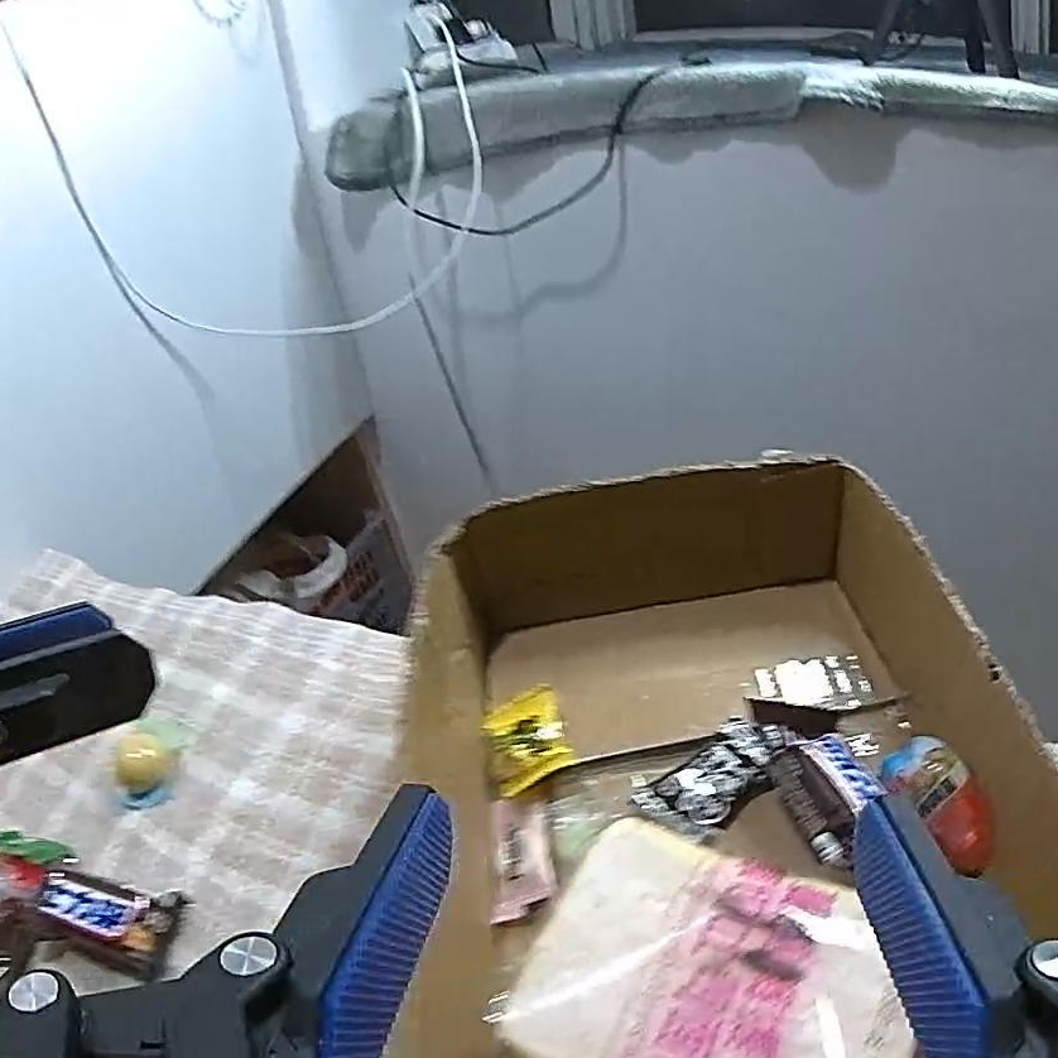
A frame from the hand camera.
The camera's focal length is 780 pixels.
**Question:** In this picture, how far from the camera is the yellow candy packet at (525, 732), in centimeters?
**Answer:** 26.8

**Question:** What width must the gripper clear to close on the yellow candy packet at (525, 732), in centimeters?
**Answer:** 2.7

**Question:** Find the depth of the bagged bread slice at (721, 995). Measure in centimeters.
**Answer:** 17.1

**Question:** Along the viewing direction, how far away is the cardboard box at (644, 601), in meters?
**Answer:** 0.328

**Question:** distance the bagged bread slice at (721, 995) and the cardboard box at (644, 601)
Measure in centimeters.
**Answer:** 18.5

